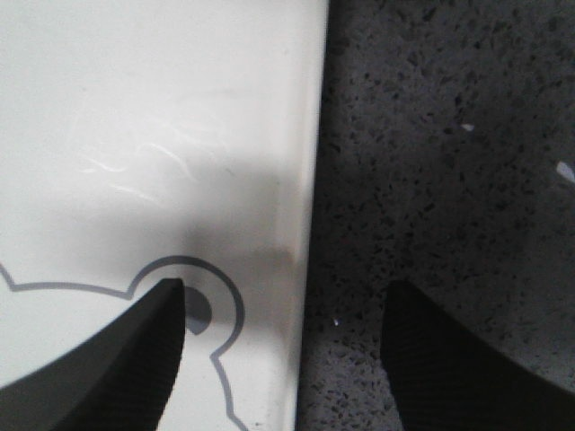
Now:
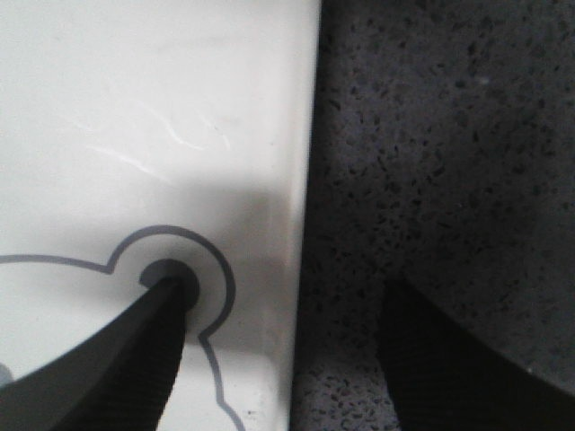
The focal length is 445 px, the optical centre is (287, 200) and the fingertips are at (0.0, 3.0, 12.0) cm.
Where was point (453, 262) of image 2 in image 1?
[442, 288]
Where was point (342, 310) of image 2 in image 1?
[342, 331]
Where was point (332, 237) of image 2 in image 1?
[333, 265]
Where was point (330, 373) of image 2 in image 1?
[330, 387]
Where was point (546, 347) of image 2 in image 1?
[527, 364]
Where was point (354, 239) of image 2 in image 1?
[352, 267]
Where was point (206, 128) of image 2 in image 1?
[219, 170]
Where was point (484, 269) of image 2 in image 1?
[470, 295]
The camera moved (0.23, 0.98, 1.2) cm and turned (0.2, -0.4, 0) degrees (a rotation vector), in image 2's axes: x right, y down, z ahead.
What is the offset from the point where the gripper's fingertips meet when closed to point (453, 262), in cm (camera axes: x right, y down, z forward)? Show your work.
Same point in image 1: (442, 288)
Lens distortion: small
With the camera's turn undone = (442, 288) rotated by (-0.2, 0.4, 0) degrees = (446, 290)
Shift in y = 290 - 262 = 28 px
Pixels from centre = 290 - 200 = 90 px
Depth = (focal length * move down - pixels from centre * move ahead) / shift = (445 * 0.98 - 90 * 1.2) / 28 = (436.1 - 108) / 28 = 328.1 / 28 = 11.7 cm
Right of the camera = (x - centre x) * depth / focal length = (453 - 287) * 11.7 / 445 = 4.4 cm
Down from the camera = (y - centre y) * depth / focal length = (262 - 200) * 11.7 / 445 = 1.6 cm
Offset = (right, down, depth) - fingertips = (4.4, 1.6, 11.7) - (0.0, 3.0, 12.0) = (4.4, -1.4, -0.3) cm
Between the fingers? maybe
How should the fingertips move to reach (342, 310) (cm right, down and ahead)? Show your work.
Same point in image 1: (342, 331)
Lens distortion: small
With the camera's turn undone = (342, 331) rotated by (-0.2, 0.4, 0) degrees = (345, 333)
Shift in y = 333 - 310 = 23 px
Pixels from centre = 333 - 200 = 133 px
Depth = (focal length * move down - pixels from centre * move ahead) / shift = (445 * 0.98 - 133 * 1.2) / 23 = (436.1 - 159.6) / 23 = 276.5 / 23 = 12.0 cm
Right of the camera = (x - centre x) * depth / focal length = (342 - 287) * 12.0 / 445 = 1.5 cm
Down from the camera = (y - centre y) * depth / focal length = (310 - 200) * 12.0 / 445 = 3.0 cm
Offset = (right, down, depth) - fingertips = (1.5, 3.0, 12.0) - (0.0, 3.0, 12.0) = (1.5, 0.0, 0.0) cm
Between the fingers? yes
